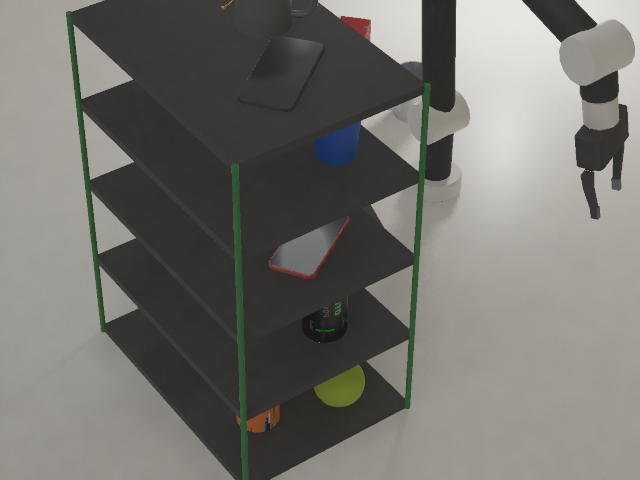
1. distance camera the phone at pixel 308,250
Answer in a sentence.
The phone at pixel 308,250 lies at roughly 2.28 meters from the camera.
2. what is distance between the spot at pixel 148,246 and the phone at pixel 308,250
Answer in a sentence.
A straight line from the spot at pixel 148,246 to the phone at pixel 308,250 would be 0.23 meters long.
3. Determine whether the spot at pixel 148,246 or the spot at pixel 73,265 is closer to the camera. Answer in a sentence.
The spot at pixel 148,246 and the spot at pixel 73,265 differ in depth, and the closer of them is the spot at pixel 148,246.
4. Say whether the spot at pixel 241,288 sits closer to the lens than the spot at pixel 112,334 does. Yes or no?
Yes
5. I'm checking: the spot at pixel 472,187 further than 1.2 meters from the camera? Yes or no?
Yes
6. Check whether the distance from the camera to the spot at pixel 405,232 is below 1.4 meters. Yes or no?
No
